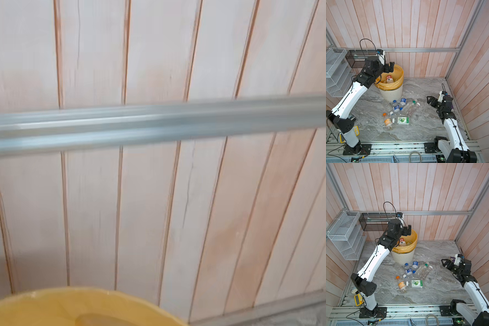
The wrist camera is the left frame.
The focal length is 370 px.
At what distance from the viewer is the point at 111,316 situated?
29.9 centimetres

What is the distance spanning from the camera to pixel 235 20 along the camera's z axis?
1.369 ft

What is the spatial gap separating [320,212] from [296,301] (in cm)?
18.8

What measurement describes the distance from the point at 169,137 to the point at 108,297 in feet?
0.581

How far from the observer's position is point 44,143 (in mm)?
356

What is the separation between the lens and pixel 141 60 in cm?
39.7

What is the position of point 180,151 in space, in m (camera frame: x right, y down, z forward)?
(0.020, -0.010, 0.472)

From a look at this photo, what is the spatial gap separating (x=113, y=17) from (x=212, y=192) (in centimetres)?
25.8

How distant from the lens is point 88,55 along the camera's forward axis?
373 mm

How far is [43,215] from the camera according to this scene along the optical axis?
1.443 ft

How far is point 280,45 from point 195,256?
301mm

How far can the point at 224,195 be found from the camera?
539 mm

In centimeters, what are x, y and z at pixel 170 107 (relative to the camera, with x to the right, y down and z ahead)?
(0.5, -5.2, 40.1)

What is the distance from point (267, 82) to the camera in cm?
47.0

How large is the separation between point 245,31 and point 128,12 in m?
0.134

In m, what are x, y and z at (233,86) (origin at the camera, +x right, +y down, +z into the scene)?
(0.080, -0.080, 0.455)

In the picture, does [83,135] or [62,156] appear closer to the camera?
[83,135]

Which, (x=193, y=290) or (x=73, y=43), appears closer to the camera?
(x=73, y=43)

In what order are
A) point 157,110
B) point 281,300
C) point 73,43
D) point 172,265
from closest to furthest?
point 73,43
point 157,110
point 172,265
point 281,300

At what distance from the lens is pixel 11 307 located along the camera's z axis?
270 mm

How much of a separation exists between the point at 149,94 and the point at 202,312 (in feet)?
1.340

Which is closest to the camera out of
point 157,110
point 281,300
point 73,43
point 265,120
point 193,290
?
point 73,43

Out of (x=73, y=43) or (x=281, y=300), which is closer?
(x=73, y=43)
